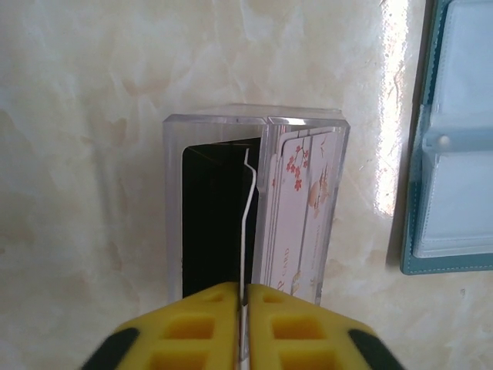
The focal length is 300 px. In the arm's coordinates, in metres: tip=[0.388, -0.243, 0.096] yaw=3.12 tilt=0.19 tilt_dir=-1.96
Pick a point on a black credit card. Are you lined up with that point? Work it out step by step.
Black credit card: at (212, 216)
Going straight down, the gripper lands at: (240, 264)
Offset right in the image ≈ -0.009 m
Offset up in the image ≈ 0.019 m
Image right, in the arm's axes = (cos(yaw), sin(yaw)) = (cos(3.12), sin(3.12)) = (-1.000, 0.022)
Image up, in the arm's axes = (-sin(yaw), cos(yaw)) = (-0.022, -1.000)
Move = offset right × image right + offset up × image up = -0.009 × (-1.000, 0.022) + 0.019 × (-0.022, -1.000) = (0.009, -0.019) m
Target = tip + move = (0.388, -0.243) + (0.009, -0.019) = (0.397, -0.262) m
Length of the move = √(0.009² + (-0.019)²) = 0.021 m
Lined up (within 0.02 m)? 0.021 ≥ 0.02, so no
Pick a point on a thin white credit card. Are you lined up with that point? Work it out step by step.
Thin white credit card: at (296, 216)
Going straight down, the gripper lands at: (240, 264)
Offset right in the image ≈ 0.027 m
Offset up in the image ≈ 0.010 m
Image right, in the arm's axes = (cos(yaw), sin(yaw)) = (cos(3.12), sin(3.12)) = (-1.000, 0.022)
Image up, in the arm's axes = (-sin(yaw), cos(yaw)) = (-0.022, -1.000)
Move = offset right × image right + offset up × image up = 0.027 × (-1.000, 0.022) + 0.010 × (-0.022, -1.000) = (-0.027, -0.009) m
Target = tip + move = (0.388, -0.243) + (-0.027, -0.009) = (0.361, -0.252) m
Length of the move = √((-0.027)² + (-0.009)²) = 0.028 m
Lined up (within 0.02 m)? 0.028 ≥ 0.02, so no
